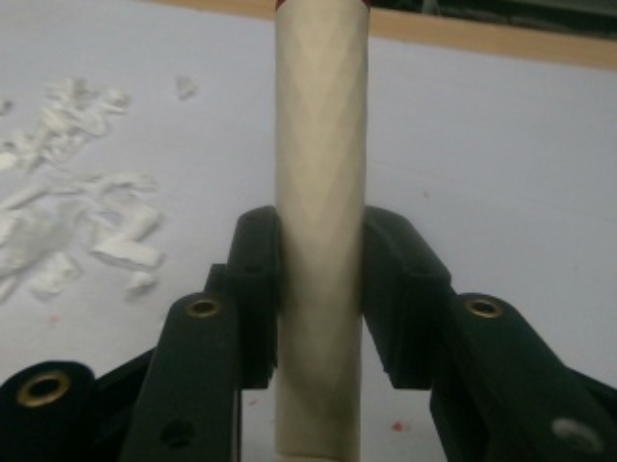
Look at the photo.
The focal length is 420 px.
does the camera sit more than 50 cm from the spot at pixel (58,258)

no

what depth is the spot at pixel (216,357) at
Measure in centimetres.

approximately 6.1 cm

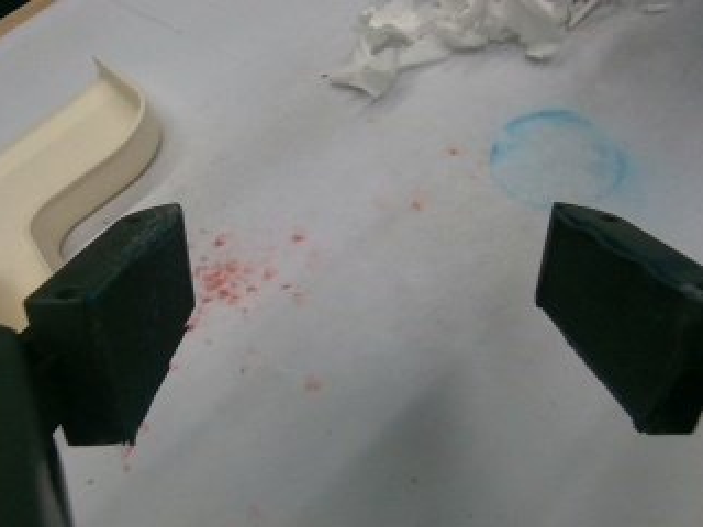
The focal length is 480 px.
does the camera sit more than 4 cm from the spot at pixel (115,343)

yes

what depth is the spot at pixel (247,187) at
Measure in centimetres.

approximately 20.1 cm

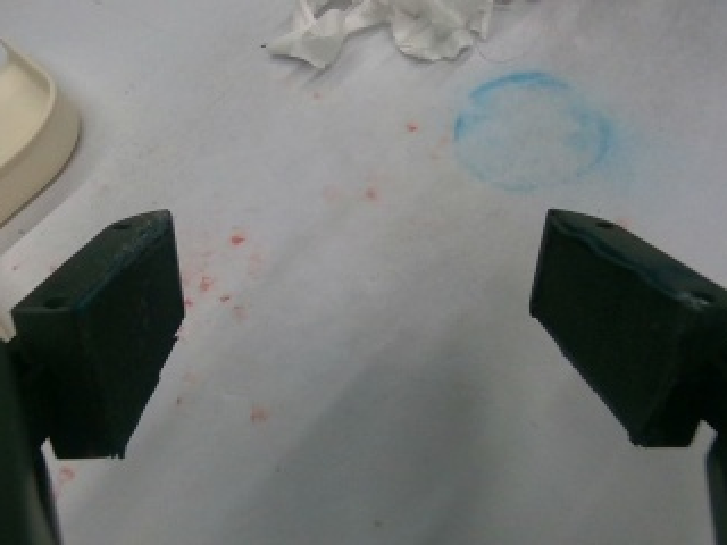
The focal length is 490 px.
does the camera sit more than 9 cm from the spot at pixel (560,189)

yes

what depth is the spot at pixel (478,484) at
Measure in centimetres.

approximately 11.3 cm

